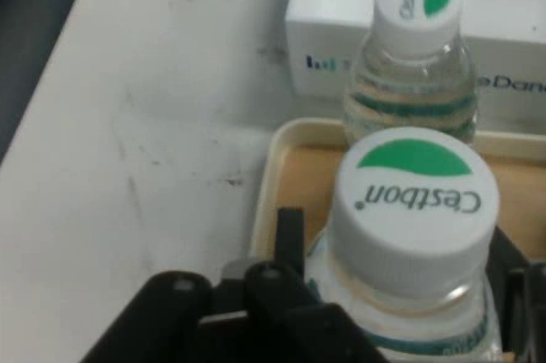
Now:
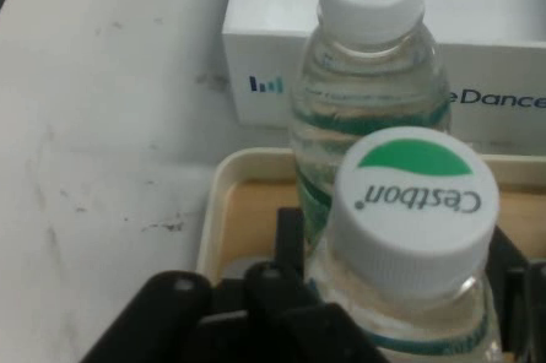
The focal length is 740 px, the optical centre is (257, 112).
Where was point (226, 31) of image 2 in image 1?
[288, 18]
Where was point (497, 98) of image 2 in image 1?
[526, 85]
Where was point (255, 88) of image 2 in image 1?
[311, 66]
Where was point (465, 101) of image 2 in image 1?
[497, 85]
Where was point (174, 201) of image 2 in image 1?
[236, 160]
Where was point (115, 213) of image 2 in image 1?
[186, 168]
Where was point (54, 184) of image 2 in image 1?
[134, 139]
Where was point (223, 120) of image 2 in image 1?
[281, 90]
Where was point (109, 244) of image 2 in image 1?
[181, 194]
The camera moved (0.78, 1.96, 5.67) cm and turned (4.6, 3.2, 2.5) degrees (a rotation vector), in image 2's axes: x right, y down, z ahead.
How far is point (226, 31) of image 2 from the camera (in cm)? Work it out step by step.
Same point in image 1: (288, 18)
Lens distortion: small
Without the rotation = (288, 18) rotated by (-4.6, -3.2, -2.5) degrees = (244, 78)
Disparity in y = 78 - 31 = 47 px
Pixels from centre = 78 - 112 = -34 px
Depth = (focal length · move down - pixels from centre · move ahead) / disparity = (740 · 1.96 - (-34) · 5.67) / 47 = (1450.4 - (-192.78)) / 47 = 1643.18 / 47 = 35.0 cm
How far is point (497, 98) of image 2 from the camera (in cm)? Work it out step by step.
Same point in image 1: (526, 85)
Lens distortion: small
Without the rotation = (526, 85) rotated by (-4.6, -3.2, -2.5) degrees = (480, 134)
Disparity in y = 134 - 98 = 36 px
Pixels from centre = 134 - 112 = 22 px
Depth = (focal length · move down - pixels from centre · move ahead) / disparity = (740 · 1.96 - 22 · 5.67) / 36 = (1450.4 - 124.74) / 36 = 1325.66 / 36 = 36.8 cm
